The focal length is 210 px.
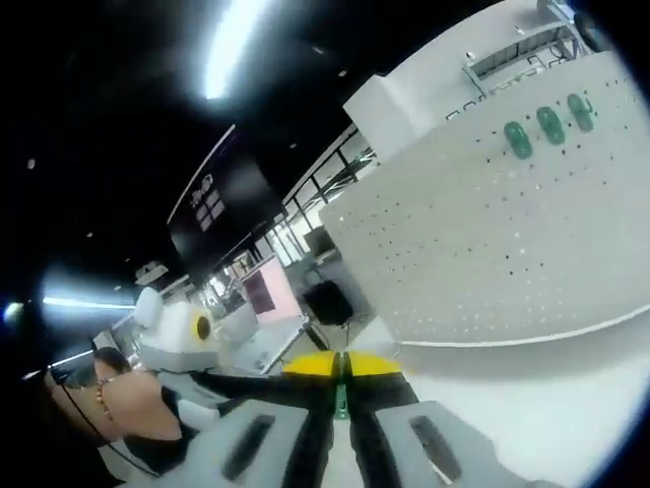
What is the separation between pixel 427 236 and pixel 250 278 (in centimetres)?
73.3

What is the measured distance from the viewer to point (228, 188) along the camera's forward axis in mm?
588

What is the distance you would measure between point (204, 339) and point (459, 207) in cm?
32.8

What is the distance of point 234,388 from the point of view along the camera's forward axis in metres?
0.16

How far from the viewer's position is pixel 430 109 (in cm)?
207.0

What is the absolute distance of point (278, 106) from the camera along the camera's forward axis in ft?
7.13

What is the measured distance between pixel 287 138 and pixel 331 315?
272.5 centimetres

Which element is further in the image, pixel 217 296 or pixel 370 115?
pixel 217 296

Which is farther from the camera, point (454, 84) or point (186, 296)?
point (186, 296)

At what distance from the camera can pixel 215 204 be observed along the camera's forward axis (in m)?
0.62

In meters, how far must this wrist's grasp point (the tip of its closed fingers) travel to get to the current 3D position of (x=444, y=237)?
0.23

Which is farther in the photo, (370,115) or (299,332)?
(370,115)

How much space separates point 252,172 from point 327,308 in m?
2.35

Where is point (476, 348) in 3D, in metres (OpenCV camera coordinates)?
(0.263, 0.188, 0.316)

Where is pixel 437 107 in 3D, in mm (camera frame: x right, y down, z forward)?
(1200, -1731, 1998)

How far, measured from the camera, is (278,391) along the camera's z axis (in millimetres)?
61

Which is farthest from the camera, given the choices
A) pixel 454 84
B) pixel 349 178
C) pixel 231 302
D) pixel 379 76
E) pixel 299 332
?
pixel 231 302

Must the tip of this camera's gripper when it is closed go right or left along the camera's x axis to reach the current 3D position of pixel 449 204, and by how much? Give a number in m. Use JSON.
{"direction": "right", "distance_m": 0.138}

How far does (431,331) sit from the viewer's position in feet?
1.28

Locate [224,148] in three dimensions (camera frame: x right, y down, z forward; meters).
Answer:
(-0.358, -0.316, 0.556)

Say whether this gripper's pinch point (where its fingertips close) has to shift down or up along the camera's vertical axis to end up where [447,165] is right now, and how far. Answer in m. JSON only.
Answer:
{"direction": "up", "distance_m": 0.163}

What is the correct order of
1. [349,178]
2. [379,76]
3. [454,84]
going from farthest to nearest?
1. [349,178]
2. [379,76]
3. [454,84]

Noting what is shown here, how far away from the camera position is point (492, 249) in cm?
24.0

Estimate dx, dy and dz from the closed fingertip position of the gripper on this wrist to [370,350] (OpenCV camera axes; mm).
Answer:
(73, 215, 401)

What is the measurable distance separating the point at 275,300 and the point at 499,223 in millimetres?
722

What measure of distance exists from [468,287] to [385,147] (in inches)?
105.96

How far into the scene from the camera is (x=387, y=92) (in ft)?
7.02
